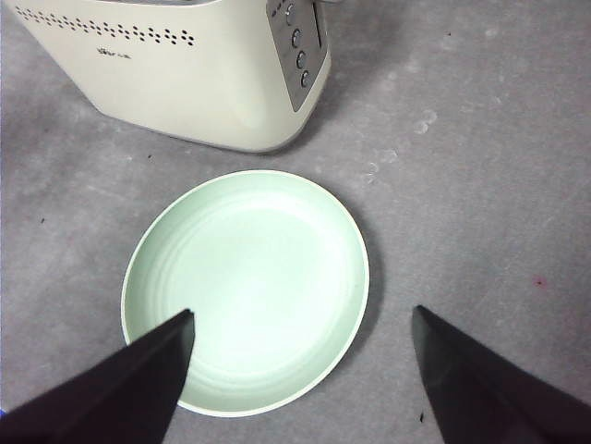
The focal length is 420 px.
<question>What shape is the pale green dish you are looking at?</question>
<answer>The dish is round.</answer>
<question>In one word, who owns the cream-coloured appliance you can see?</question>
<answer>Unknown</answer>
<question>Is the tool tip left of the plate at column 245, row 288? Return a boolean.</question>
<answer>False</answer>
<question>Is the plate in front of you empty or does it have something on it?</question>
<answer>The plate is empty.</answer>
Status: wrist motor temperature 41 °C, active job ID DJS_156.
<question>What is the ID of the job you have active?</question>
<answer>Job ID DJS_156</answer>
